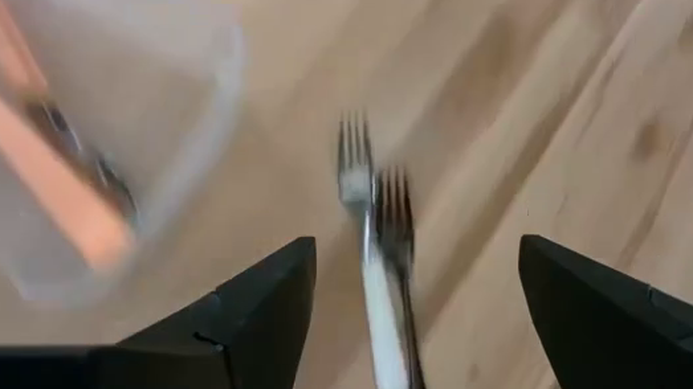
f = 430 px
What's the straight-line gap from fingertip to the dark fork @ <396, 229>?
Roughly 16.7 centimetres.

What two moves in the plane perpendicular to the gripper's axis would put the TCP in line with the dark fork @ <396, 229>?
0.2 centimetres left and 6.8 centimetres down.

